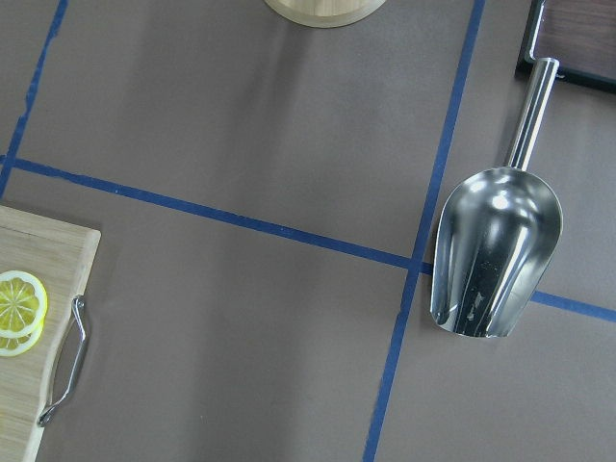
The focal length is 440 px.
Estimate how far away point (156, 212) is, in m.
0.419
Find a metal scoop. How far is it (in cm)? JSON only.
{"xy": [501, 218], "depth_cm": 36.8}
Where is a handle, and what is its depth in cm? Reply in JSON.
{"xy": [546, 66], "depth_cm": 37.8}
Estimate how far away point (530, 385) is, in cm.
38.9
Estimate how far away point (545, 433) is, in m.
0.384
